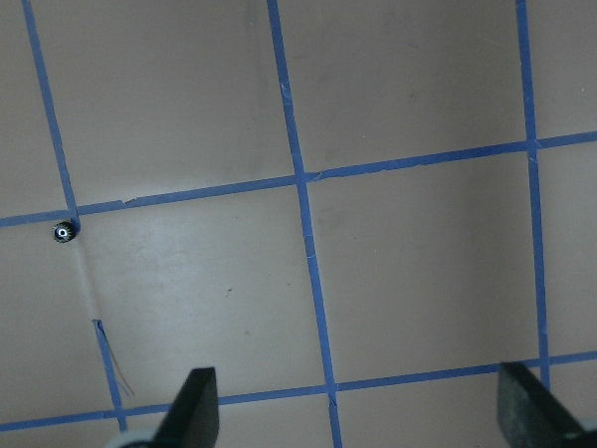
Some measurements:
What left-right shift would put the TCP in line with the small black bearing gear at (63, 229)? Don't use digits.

eleven inches to the left

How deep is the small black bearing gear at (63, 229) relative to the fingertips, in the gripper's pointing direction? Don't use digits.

thirteen inches

